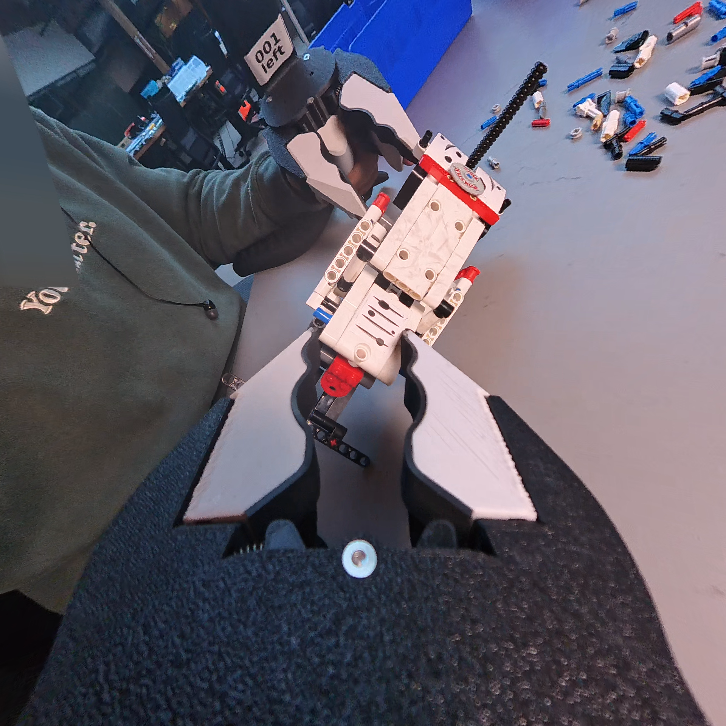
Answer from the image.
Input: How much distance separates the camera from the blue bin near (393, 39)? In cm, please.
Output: Roughly 37.6 cm.
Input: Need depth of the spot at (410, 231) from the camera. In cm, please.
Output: Roughly 14.7 cm.
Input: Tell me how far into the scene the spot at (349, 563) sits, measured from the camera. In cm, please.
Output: Roughly 5.2 cm.
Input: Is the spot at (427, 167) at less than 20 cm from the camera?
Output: Yes.
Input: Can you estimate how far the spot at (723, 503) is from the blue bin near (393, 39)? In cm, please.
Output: Roughly 53.2 cm.
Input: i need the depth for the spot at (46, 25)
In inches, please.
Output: Roughly 151.8 in.
